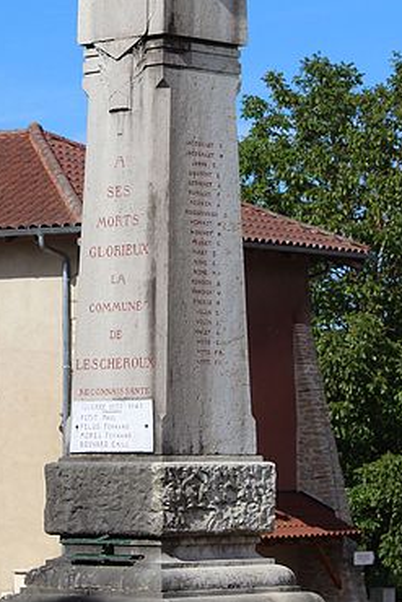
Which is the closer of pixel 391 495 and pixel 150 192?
pixel 150 192

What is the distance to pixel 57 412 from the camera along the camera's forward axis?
1067 inches

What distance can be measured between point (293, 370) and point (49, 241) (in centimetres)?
440

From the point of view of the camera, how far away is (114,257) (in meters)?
10.8

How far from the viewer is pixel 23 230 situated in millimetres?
26856

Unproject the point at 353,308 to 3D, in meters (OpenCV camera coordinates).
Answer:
(2.52, 0.12, 36.49)

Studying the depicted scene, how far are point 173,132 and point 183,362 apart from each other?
1.12m

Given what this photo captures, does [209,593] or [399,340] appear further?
[399,340]

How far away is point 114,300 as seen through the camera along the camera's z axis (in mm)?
10782

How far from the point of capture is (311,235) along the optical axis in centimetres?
3015

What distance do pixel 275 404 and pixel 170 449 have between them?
745 inches

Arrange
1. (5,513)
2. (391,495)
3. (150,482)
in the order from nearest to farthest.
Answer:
(150,482)
(5,513)
(391,495)

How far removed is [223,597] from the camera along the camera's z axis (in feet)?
34.9

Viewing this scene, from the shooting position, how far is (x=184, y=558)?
10666mm

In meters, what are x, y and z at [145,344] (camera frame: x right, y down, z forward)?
(-0.27, 0.21, 10.64)

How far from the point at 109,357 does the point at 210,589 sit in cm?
122

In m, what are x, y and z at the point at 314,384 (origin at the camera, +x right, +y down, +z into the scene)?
(1.52, 1.12, 29.66)

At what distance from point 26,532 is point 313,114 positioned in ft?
43.6

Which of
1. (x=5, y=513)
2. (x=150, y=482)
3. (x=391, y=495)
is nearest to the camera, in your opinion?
(x=150, y=482)

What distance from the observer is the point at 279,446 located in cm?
2942

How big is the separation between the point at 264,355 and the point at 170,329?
18.8 metres

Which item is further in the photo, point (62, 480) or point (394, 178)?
point (394, 178)

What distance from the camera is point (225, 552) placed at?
10.9m
